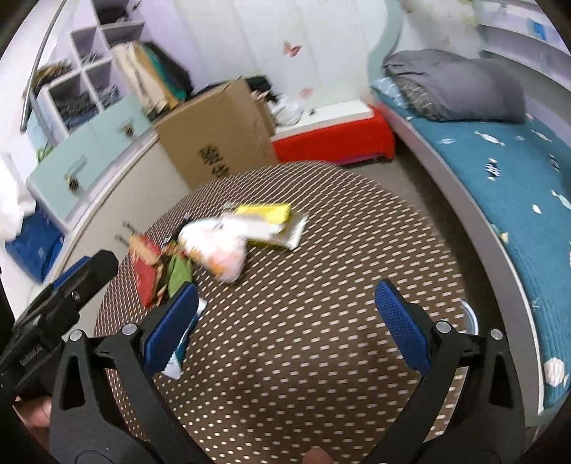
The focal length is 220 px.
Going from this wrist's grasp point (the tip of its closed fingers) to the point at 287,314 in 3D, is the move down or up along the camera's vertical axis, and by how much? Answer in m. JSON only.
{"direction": "down", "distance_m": 0.058}

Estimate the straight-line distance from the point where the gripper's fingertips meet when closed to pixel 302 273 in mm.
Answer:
109

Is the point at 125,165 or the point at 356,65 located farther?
the point at 356,65

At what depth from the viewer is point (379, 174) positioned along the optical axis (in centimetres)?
135.5

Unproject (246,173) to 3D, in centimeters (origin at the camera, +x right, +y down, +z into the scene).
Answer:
(-8.0, -9.4, 42.8)

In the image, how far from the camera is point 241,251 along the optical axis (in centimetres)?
24.7

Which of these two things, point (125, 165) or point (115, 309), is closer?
point (115, 309)

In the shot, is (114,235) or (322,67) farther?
(322,67)

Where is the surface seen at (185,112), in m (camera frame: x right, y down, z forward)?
(-0.458, -0.487, 0.832)

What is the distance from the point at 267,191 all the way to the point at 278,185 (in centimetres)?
2.0

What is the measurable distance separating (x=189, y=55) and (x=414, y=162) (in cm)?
175.2

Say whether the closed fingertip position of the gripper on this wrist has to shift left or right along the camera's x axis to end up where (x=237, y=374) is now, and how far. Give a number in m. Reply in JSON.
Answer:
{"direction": "left", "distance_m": 0.049}

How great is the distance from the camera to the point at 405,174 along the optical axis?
1276 mm

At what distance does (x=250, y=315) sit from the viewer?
21.8 centimetres

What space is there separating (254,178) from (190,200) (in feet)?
0.497

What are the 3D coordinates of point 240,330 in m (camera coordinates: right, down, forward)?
(-0.049, 0.116, 0.209)

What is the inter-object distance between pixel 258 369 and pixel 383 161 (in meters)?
1.545

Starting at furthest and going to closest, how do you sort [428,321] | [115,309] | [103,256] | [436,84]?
[436,84] > [115,309] > [103,256] > [428,321]

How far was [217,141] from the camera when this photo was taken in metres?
0.960

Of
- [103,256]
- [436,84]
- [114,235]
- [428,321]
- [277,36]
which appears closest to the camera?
[428,321]

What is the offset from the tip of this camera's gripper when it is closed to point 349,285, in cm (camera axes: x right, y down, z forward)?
(6.2, 2.8, 7.9)

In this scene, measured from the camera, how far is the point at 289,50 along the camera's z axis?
1172mm

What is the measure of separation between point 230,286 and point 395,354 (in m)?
0.197

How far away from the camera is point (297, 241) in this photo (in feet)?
0.883

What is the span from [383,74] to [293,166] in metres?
1.429

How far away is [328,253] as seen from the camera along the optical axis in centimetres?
24.3

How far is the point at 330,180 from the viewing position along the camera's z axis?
1.071ft
